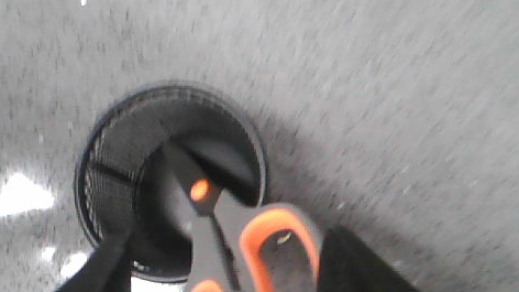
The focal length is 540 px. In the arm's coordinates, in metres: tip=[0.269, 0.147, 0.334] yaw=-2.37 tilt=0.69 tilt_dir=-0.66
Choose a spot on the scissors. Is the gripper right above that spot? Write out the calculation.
Scissors: pixel (228, 226)
Going straight down, the gripper lands at: (256, 282)
Offset right in the picture ≈ -0.013 m
Offset up in the picture ≈ 0.024 m
Picture right, in the arm's axes = (cos(yaw), sin(yaw)) = (cos(-2.37), sin(-2.37)) = (-0.717, -0.697)
Picture up, in the arm's axes = (-sin(yaw), cos(yaw)) = (0.697, -0.717)
Move = offset right × picture right + offset up × picture up = -0.013 × (-0.717, -0.697) + 0.024 × (0.697, -0.717) = (0.026, -0.008) m
New position = tip + move = (0.269, 0.147) + (0.026, -0.008) = (0.295, 0.139) m
Length of the move = √(0.026² + (-0.008)²) = 0.027 m
Lined up (within 0.02 m)? 0.027 ≥ 0.02, so no
